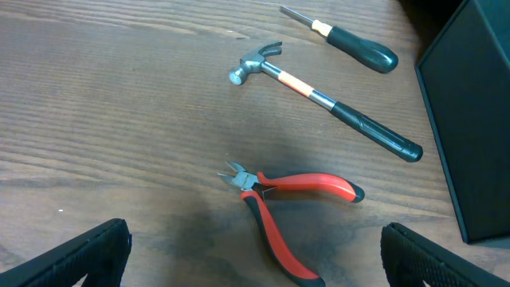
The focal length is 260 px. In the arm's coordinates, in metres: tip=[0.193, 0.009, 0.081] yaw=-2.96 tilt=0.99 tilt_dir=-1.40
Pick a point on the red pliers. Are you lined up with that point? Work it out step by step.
Red pliers: pixel (253, 183)
Going straight down, the gripper lands at: (252, 263)
Gap right in the picture ≈ 0.000 m
Gap up in the picture ≈ 0.054 m
Picture right, in the arm's axes = (cos(yaw), sin(yaw)) = (cos(-2.96), sin(-2.96)) = (-0.984, -0.181)
Picture up, in the arm's axes = (-sin(yaw), cos(yaw)) = (0.181, -0.984)
Move = gap right × picture right + gap up × picture up = 0.000 × (-0.984, -0.181) + 0.054 × (0.181, -0.984) = (0.010, -0.053) m
Target = tip + move = (0.193, 0.009) + (0.010, -0.053) = (0.203, -0.044) m
Distance to move = √(0.010² + (-0.053)²) = 0.054 m
Lined up (within 0.02 m)? 0.054 ≥ 0.02, so no
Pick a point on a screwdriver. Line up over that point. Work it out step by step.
Screwdriver: pixel (372, 54)
Going straight down, the gripper lands at: (252, 263)
Gap right in the picture ≈ 0.115 m
Gap up in the picture ≈ 0.190 m
Picture right, in the arm's axes = (cos(yaw), sin(yaw)) = (cos(-2.96), sin(-2.96)) = (-0.984, -0.181)
Picture up, in the arm's axes = (-sin(yaw), cos(yaw)) = (0.181, -0.984)
Move = gap right × picture right + gap up × picture up = 0.115 × (-0.984, -0.181) + 0.190 × (0.181, -0.984) = (-0.079, -0.208) m
Target = tip + move = (0.193, 0.009) + (-0.079, -0.208) = (0.114, -0.199) m
Distance to move = √((-0.079)² + (-0.208)²) = 0.222 m
Lined up before moving (within 0.02 m)? 0.222 ≥ 0.02, so no
